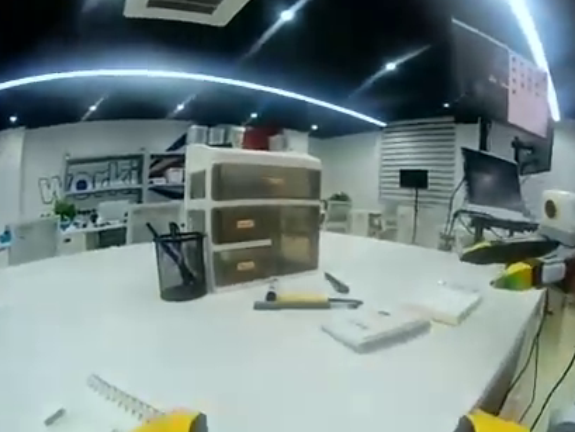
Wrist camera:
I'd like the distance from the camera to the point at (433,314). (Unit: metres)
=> 0.33 m
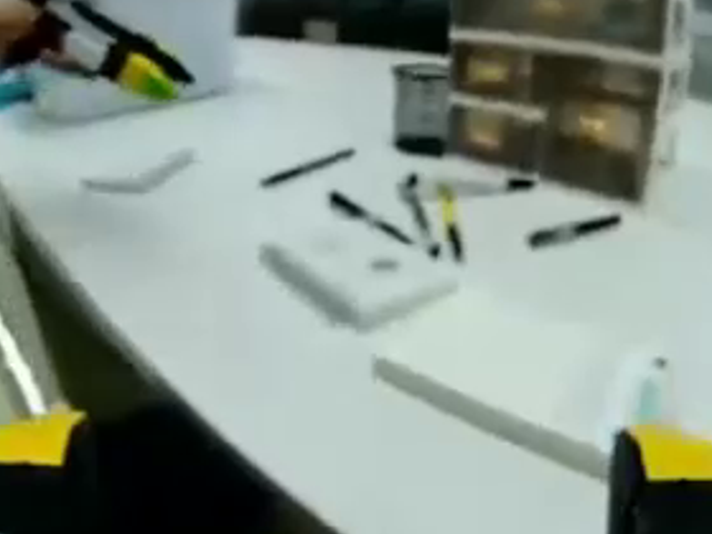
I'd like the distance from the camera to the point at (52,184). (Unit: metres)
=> 0.52 m
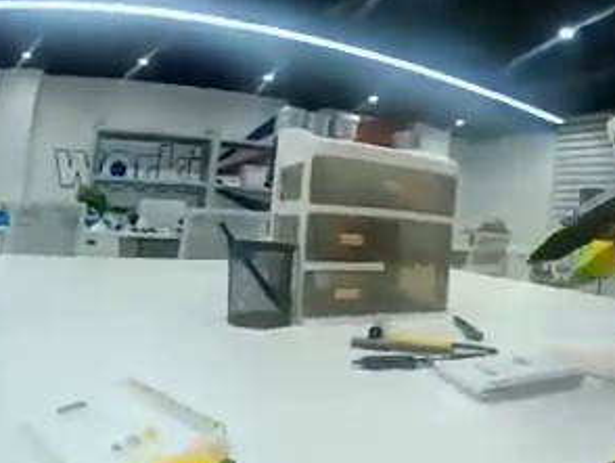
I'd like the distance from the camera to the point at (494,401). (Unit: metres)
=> 0.29 m
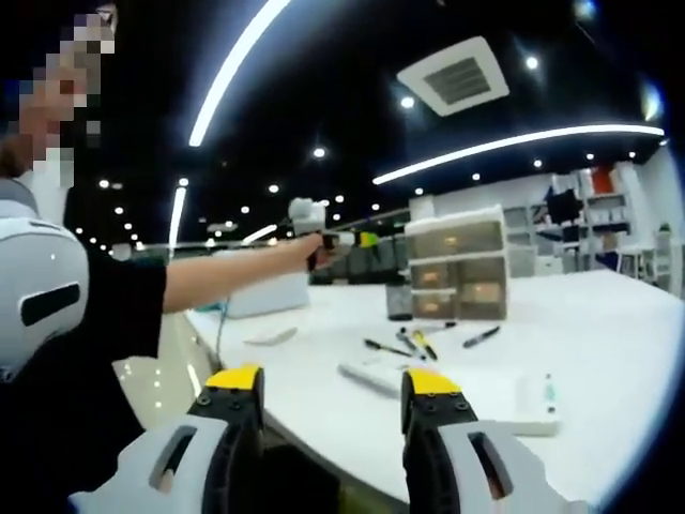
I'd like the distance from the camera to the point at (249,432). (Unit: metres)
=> 0.06 m
